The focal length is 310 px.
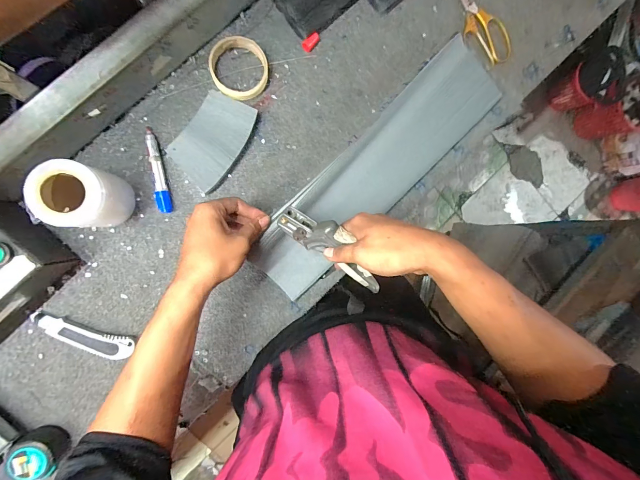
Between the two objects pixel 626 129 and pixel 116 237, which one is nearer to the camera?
pixel 116 237

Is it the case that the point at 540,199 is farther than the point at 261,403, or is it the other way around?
the point at 540,199

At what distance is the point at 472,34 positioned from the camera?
0.542 metres

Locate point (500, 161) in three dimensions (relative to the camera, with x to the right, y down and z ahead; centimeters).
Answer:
(89.4, -39.2, 154.6)

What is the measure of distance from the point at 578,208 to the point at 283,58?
177.7 centimetres

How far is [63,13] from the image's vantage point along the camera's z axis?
38.6 centimetres

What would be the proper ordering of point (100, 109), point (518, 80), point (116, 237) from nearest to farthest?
point (100, 109) < point (116, 237) < point (518, 80)

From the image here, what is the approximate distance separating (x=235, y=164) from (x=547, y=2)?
638 millimetres

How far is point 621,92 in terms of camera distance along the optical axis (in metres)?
1.384

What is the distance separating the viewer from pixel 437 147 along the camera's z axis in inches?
21.13

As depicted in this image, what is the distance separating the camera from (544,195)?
5.206 feet

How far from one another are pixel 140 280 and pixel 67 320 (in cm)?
11.2

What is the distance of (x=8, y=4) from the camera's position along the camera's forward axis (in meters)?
0.335

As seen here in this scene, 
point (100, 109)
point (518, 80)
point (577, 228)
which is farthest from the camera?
point (577, 228)

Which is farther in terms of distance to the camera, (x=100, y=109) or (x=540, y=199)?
(x=540, y=199)

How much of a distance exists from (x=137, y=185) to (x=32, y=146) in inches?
4.82

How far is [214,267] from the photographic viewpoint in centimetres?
34.1

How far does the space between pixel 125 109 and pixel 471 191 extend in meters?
1.502

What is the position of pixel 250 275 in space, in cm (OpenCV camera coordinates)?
(-11.3, 5.8, 50.2)

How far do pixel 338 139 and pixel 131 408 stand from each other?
449mm

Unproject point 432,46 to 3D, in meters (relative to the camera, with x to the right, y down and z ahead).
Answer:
(0.196, -0.337, 0.541)

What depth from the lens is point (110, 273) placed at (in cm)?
46.9

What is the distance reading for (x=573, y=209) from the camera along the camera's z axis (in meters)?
1.601
